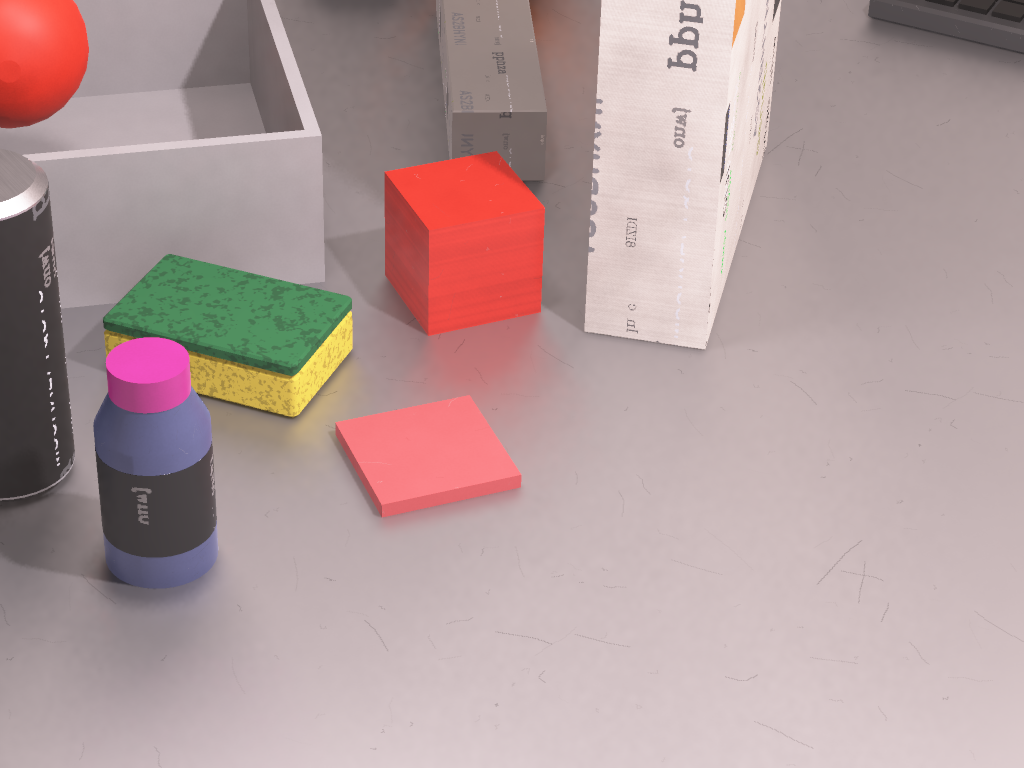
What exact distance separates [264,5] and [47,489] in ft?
1.003

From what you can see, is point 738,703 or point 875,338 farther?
point 875,338

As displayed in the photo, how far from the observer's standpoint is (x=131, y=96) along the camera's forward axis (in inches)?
47.20

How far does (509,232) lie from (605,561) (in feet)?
0.589

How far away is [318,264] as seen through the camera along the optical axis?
1.057 m

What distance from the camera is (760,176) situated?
1.154 metres

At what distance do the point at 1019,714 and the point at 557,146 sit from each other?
441 mm

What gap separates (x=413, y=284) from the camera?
1033 mm

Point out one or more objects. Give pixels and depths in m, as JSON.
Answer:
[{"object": "box", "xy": [493, 83], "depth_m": 1.143}, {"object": "cube", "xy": [463, 242], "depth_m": 1.009}]

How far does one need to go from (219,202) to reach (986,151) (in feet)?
1.311

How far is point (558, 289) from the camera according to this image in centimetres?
106.3

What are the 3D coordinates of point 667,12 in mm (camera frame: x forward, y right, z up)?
(940, 62, 149)

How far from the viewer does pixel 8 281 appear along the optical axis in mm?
865

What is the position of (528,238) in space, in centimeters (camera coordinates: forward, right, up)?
(102.2, 0.7, 6.3)

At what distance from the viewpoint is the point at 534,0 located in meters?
1.312

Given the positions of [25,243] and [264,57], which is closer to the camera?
[25,243]

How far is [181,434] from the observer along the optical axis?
0.850 metres

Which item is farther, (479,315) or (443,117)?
(443,117)
